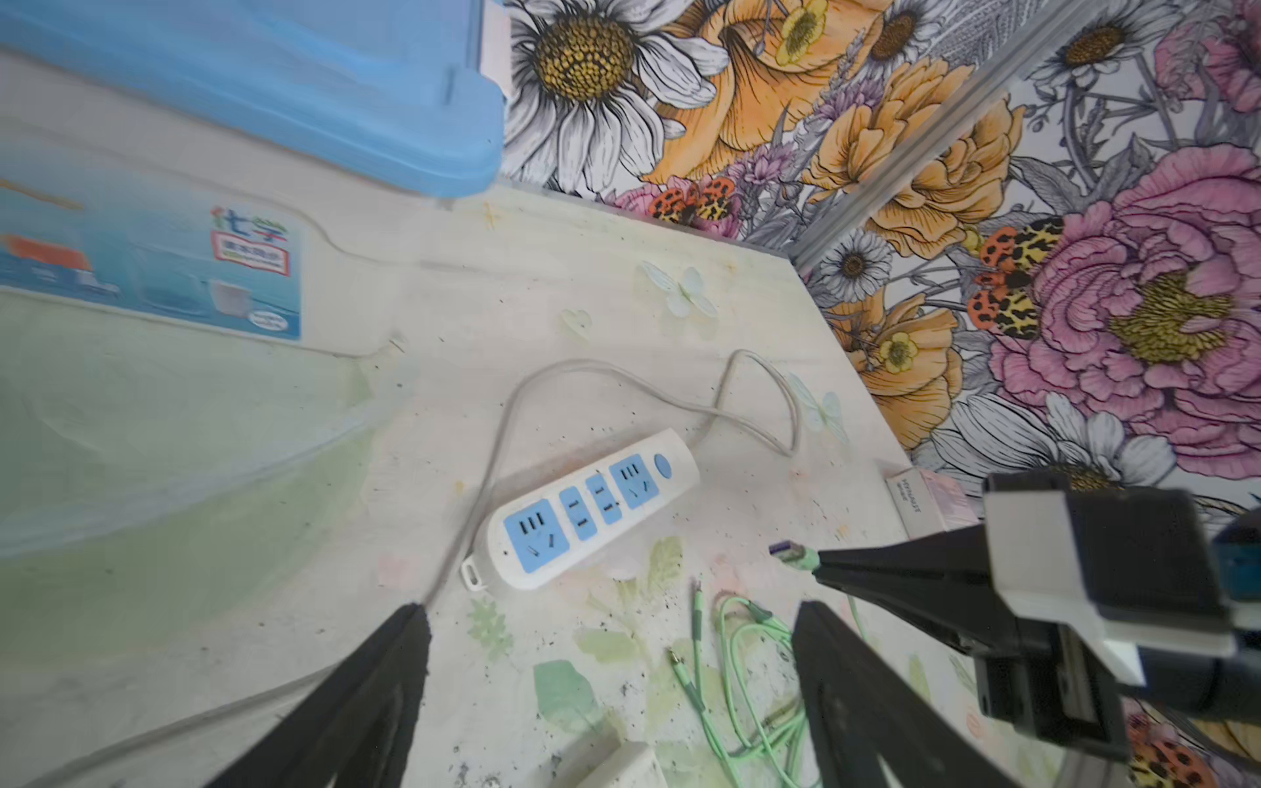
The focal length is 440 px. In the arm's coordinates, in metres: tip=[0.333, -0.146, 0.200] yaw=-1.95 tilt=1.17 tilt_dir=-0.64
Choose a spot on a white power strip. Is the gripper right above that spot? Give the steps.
White power strip: at (562, 521)
Spot straight below the gripper: (425, 688)
Error right in the picture ≈ 0.059 m
Error up in the picture ≈ 0.086 m
Picture right, in the arm's axes = (cos(yaw), sin(yaw)) = (cos(-1.95), sin(-1.95)) = (-0.370, -0.929)
Picture up, in the arm's axes = (-sin(yaw), cos(yaw)) = (0.929, -0.370)
Move = error right · picture right + error up · picture up = 0.059 · (-0.370, -0.929) + 0.086 · (0.929, -0.370) = (0.058, -0.087) m
Goal = tip + move = (0.333, -0.146) + (0.058, -0.087) = (0.391, -0.233) m
Length of the move = √(0.058² + (-0.087)²) = 0.105 m
Lined up (within 0.02 m)? 0.105 ≥ 0.02, so no
